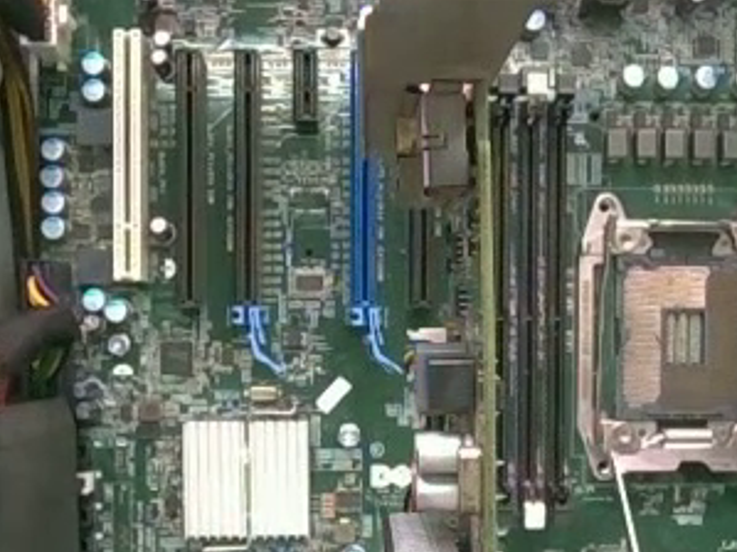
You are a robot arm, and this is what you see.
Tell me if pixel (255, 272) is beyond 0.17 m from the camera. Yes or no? yes
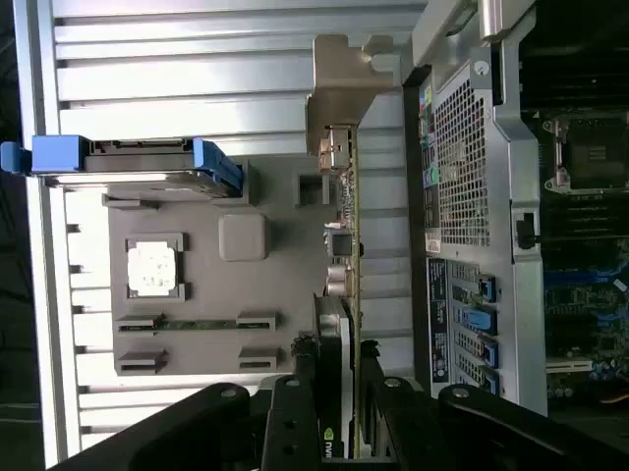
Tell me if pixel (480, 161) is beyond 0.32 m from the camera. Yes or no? no
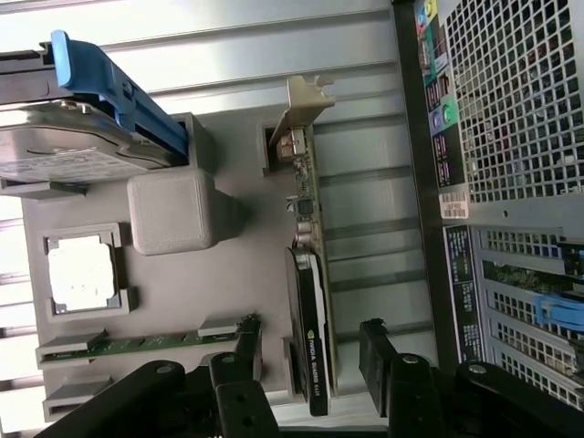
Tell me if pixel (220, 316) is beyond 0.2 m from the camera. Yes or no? yes
